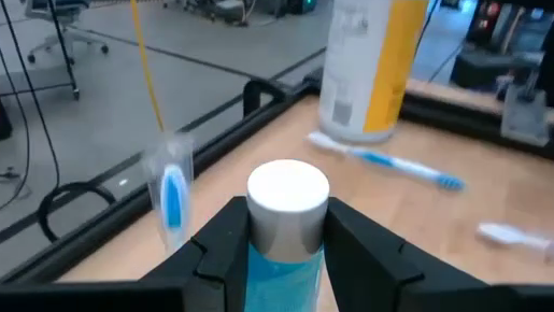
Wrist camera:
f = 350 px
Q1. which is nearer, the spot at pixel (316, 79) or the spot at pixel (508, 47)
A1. the spot at pixel (316, 79)

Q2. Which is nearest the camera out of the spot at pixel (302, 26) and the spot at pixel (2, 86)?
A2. the spot at pixel (2, 86)

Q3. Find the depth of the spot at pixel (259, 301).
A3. about 0.11 m

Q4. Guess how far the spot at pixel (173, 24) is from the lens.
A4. about 4.10 m

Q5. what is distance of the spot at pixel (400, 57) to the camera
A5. about 0.41 m

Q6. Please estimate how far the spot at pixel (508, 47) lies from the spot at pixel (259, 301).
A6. about 3.64 m

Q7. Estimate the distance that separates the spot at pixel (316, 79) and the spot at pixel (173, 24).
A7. about 4.03 m

